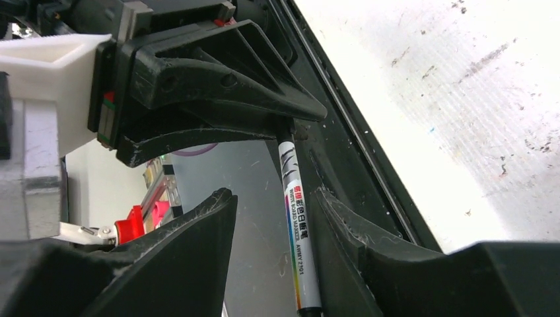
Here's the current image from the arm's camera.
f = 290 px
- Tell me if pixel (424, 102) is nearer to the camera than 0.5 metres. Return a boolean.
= true
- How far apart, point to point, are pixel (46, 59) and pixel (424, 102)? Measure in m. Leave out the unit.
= 0.275
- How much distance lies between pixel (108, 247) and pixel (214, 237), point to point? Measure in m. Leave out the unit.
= 0.945
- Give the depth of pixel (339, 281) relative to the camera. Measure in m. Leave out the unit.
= 0.083
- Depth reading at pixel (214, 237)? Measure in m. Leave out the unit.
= 0.098
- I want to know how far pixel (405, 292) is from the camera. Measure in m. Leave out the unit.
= 0.049
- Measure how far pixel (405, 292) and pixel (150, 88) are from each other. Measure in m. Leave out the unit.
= 0.111
